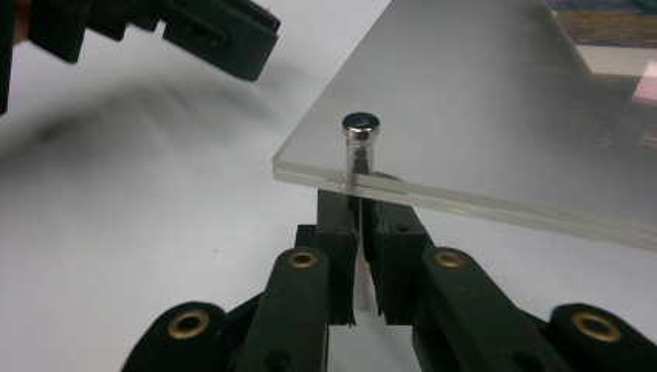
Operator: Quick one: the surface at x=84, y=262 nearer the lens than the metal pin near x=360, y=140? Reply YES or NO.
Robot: NO.
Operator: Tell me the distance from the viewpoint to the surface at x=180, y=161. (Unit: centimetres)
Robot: ~17.2 centimetres.
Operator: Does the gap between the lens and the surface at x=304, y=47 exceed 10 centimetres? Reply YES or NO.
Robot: YES.
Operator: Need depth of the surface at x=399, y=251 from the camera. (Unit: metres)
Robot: ~0.072 metres.
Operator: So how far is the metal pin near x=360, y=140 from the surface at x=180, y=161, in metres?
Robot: ~0.127 metres.
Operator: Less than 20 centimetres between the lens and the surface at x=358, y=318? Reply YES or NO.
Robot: YES.
